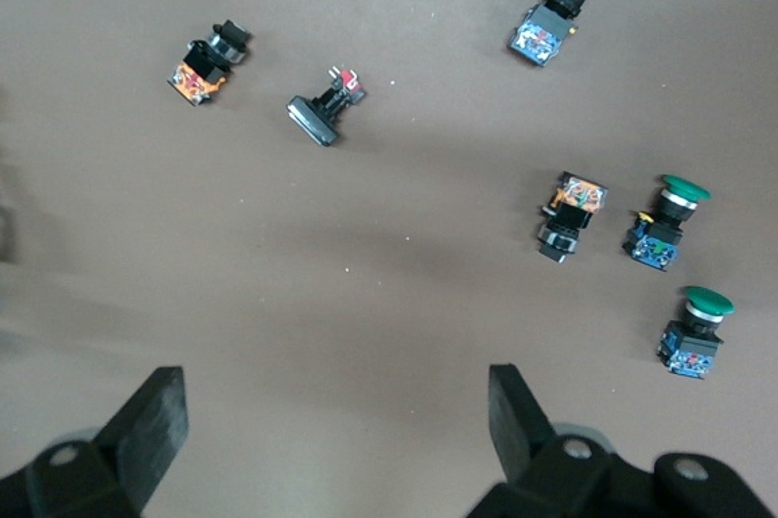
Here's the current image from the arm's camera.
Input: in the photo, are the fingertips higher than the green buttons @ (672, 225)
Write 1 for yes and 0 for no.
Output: 0
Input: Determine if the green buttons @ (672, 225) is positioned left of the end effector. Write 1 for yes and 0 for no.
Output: 0
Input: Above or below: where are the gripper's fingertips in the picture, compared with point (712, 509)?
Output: above
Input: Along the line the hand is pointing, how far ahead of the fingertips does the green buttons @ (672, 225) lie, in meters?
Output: 0.288 meters
